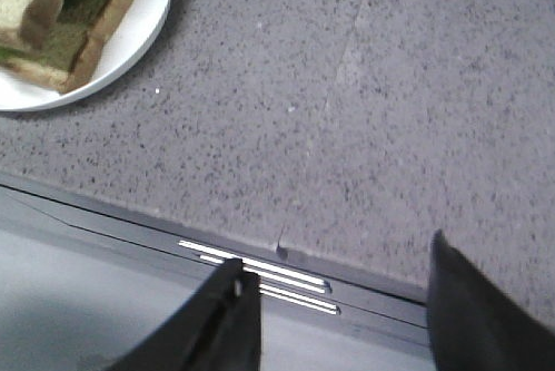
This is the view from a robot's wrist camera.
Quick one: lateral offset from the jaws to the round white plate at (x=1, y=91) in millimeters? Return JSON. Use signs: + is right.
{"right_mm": -216}
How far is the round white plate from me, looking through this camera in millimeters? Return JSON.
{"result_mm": 355}
